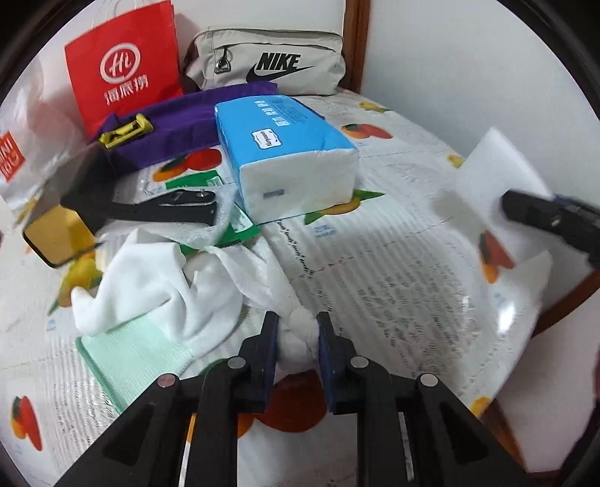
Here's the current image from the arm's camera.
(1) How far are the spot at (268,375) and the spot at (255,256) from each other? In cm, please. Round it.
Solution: 7 cm.
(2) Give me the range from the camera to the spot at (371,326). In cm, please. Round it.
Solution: 13 cm.
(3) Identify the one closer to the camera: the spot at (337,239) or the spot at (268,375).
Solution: The spot at (268,375).
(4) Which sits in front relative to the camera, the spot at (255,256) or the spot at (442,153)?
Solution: The spot at (255,256).
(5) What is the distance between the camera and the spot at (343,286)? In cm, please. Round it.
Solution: 14 cm.
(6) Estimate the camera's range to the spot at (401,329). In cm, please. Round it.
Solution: 13 cm.
